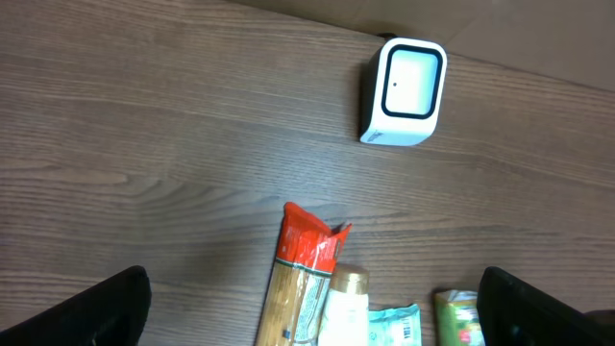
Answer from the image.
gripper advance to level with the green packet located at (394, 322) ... 0.210 m.
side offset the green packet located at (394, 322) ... Right: 0.113 m.
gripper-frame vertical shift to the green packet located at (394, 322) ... Down: 0.282 m.
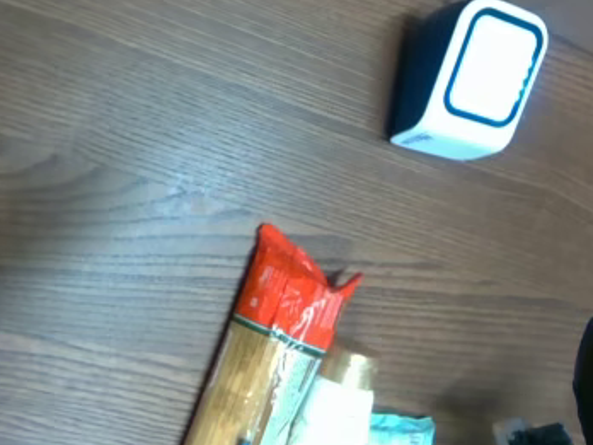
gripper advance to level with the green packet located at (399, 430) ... 0.238 m.
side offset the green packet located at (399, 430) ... Right: 0.104 m.
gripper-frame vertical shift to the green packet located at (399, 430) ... Down: 0.337 m.
